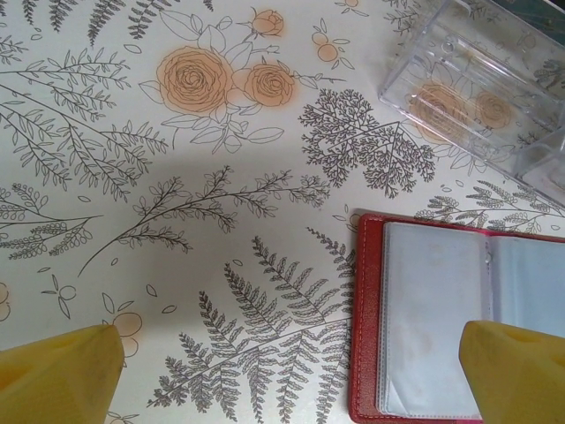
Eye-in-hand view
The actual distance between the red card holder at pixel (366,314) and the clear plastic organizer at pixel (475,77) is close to 17 centimetres.
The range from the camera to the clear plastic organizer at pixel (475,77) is 22 centimetres.
